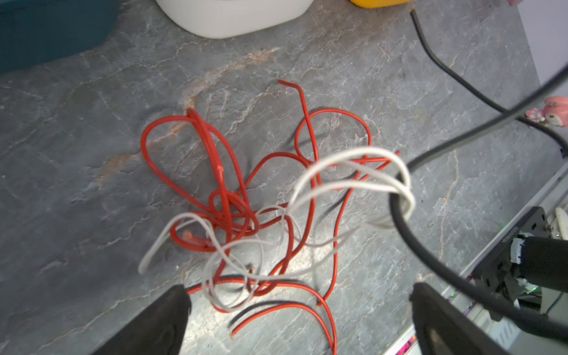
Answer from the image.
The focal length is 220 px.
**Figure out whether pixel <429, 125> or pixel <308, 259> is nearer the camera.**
pixel <308, 259>

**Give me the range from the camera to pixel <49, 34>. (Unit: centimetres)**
12.6 cm

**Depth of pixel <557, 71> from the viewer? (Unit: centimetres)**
37.6 cm

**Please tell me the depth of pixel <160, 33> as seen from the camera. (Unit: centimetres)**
17.6 cm

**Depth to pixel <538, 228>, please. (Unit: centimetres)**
33.5 cm

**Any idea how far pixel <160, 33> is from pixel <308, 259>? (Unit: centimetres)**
21.3 cm

